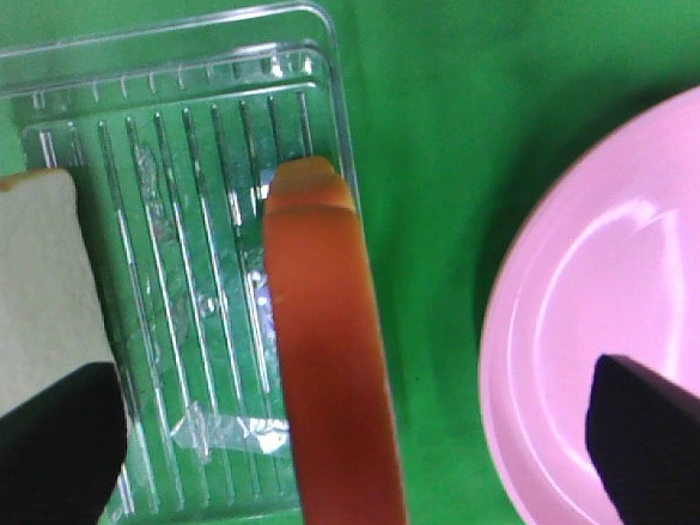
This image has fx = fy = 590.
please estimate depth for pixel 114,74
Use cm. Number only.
22.4

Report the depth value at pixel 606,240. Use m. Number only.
0.221

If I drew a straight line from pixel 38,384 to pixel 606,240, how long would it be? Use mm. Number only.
203

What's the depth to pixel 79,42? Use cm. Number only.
22.3

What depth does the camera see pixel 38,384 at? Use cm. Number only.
19.3

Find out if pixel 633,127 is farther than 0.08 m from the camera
Yes

